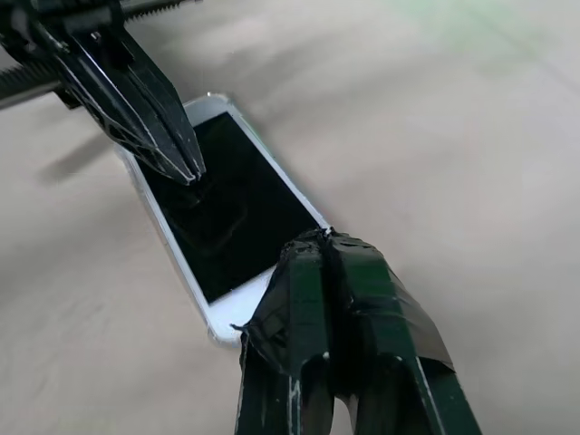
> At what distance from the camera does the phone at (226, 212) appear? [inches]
roughly 5.9in
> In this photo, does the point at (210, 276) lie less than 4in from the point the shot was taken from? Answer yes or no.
no
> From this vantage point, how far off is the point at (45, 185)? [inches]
roughly 6.5in
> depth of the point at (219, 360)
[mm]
roughly 123mm
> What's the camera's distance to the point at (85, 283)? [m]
roughly 0.141m
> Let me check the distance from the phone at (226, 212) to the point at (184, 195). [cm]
roughly 2.1cm
